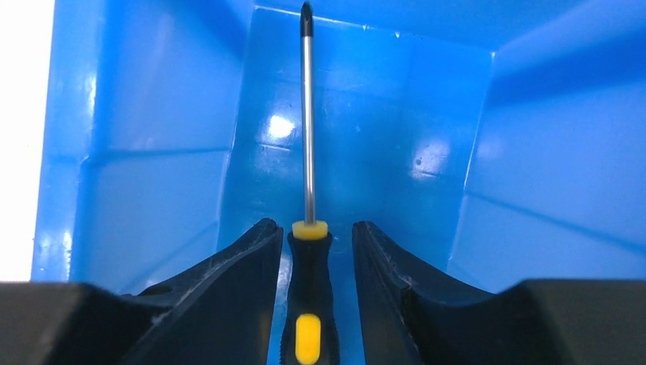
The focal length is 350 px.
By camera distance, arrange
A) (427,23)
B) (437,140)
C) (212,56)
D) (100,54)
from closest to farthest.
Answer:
(100,54) < (212,56) < (427,23) < (437,140)

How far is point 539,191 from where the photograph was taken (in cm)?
13.0

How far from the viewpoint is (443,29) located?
6.28 inches

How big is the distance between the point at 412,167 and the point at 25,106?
0.664 ft

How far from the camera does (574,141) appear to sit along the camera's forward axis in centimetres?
11.7

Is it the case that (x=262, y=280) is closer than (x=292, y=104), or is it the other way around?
(x=262, y=280)

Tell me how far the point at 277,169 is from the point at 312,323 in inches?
3.04

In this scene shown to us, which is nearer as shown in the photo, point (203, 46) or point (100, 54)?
point (100, 54)

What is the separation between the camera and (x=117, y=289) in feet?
0.30

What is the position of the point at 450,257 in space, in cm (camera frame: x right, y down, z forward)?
(6.9, 4.0, 18.5)

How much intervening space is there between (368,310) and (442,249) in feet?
0.30

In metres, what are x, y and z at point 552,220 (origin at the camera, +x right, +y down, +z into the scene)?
(0.081, 0.014, 0.120)

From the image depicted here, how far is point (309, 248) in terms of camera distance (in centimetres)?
14.9

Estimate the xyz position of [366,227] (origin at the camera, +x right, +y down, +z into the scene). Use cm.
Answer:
(1.7, 1.7, 13.2)

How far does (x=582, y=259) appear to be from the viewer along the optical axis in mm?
106

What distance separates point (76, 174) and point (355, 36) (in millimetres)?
140

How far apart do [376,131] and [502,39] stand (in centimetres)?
7.1

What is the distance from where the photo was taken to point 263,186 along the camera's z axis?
0.588 feet

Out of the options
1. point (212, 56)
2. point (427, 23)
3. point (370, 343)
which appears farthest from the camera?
point (427, 23)

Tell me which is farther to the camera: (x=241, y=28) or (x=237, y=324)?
(x=241, y=28)

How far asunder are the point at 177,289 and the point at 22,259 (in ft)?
0.57

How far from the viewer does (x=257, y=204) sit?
0.591 feet

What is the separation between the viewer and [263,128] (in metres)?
0.18
